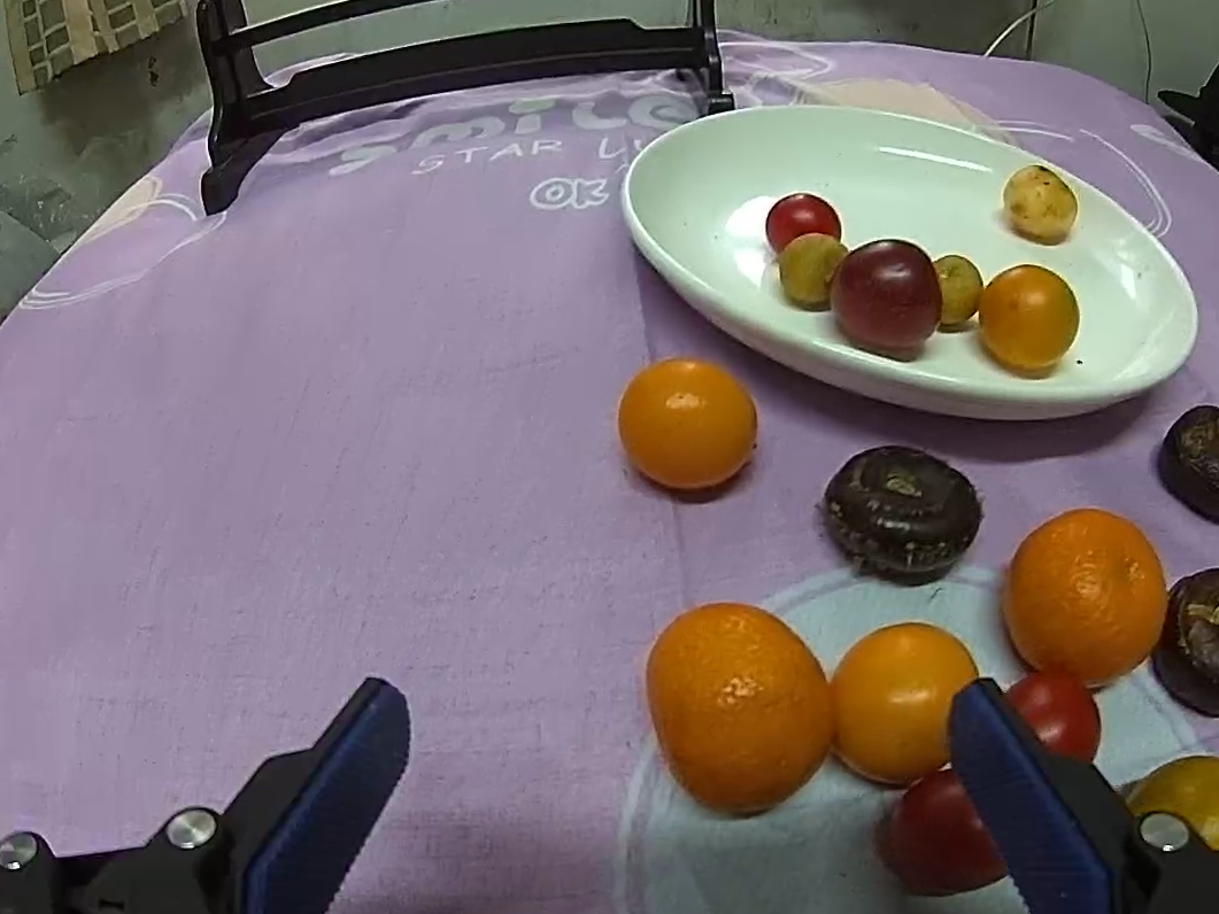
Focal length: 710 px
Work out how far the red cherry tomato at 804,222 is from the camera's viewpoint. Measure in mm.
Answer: 262 millimeters
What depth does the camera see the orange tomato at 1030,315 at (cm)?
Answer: 21.7 centimeters
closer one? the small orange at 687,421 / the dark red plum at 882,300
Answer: the small orange
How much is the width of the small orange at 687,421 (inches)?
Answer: 1.5 inches
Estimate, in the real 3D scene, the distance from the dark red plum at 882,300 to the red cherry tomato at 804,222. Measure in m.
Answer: 0.061 meters
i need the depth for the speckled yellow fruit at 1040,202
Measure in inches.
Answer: 11.5 inches
